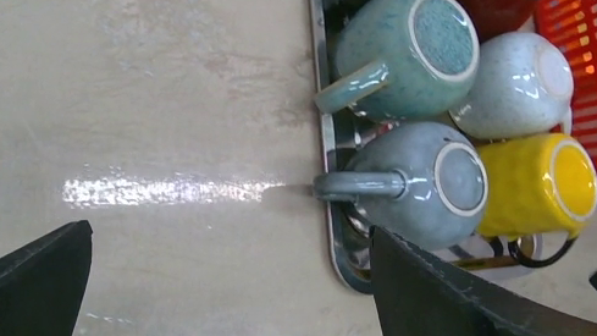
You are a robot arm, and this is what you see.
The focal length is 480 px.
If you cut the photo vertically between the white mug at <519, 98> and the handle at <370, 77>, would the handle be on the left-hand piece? Yes
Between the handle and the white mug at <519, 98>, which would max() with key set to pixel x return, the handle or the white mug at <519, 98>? The white mug
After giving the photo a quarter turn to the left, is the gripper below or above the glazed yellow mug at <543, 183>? Below
